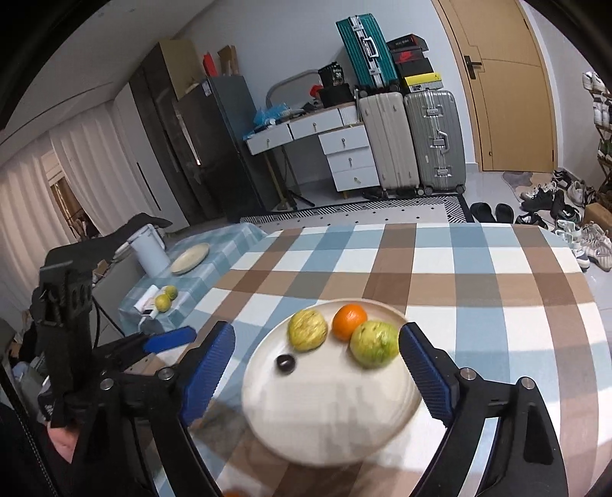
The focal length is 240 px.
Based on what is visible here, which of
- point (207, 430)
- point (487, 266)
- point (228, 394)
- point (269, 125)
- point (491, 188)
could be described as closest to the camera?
point (207, 430)

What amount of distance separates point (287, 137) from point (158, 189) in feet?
7.06

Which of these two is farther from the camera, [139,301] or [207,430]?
[139,301]

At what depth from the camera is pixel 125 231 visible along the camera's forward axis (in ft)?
4.59

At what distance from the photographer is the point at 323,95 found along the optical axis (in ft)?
4.56

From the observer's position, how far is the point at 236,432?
0.20m

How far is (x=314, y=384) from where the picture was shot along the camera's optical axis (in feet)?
0.77

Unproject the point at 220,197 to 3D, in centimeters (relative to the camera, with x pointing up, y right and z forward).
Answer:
(69.1, -99.8, 222.0)

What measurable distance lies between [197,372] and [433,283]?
304 millimetres

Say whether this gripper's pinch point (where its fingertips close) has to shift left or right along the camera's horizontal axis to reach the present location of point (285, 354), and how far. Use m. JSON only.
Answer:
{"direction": "left", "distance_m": 0.037}

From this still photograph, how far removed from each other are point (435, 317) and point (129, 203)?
12.147 ft

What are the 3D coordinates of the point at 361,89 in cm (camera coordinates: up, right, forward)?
(120.3, 30.5, 126.1)

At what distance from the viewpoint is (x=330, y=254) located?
1.426 feet

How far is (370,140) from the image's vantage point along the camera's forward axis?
1420 millimetres

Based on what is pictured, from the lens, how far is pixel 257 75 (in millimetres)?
1682

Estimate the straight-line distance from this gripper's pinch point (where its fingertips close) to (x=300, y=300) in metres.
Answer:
0.23

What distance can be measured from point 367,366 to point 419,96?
5.128 ft

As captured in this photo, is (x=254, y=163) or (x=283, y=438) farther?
(x=254, y=163)

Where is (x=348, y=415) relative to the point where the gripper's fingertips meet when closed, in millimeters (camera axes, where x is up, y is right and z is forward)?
(-110, 29, 63)

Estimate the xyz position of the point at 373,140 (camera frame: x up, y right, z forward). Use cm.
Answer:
(84.9, 38.5, 141.1)

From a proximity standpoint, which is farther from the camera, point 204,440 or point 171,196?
point 171,196

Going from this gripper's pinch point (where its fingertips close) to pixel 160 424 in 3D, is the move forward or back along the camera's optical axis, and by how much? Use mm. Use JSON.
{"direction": "back", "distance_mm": 81}

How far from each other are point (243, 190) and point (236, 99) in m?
0.91

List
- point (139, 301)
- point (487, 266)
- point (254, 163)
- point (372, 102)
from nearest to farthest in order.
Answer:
point (487, 266), point (139, 301), point (372, 102), point (254, 163)

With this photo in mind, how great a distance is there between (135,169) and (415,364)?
3743 millimetres

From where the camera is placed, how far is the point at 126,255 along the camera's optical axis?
3.254ft

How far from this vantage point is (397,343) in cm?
20.5
